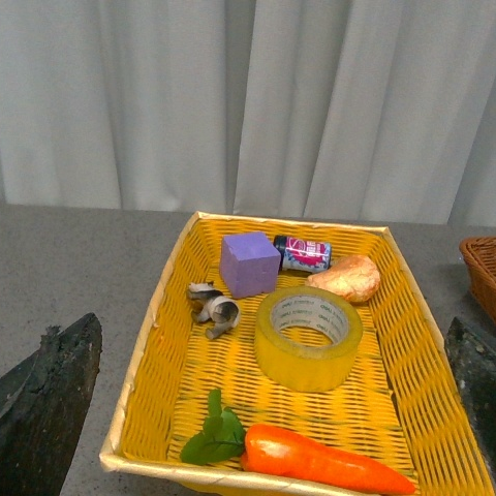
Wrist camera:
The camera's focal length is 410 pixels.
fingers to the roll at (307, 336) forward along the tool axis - 28.9 cm
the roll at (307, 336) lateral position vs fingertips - right: 7.8 cm
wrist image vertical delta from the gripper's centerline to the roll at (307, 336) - down: 25.6 cm
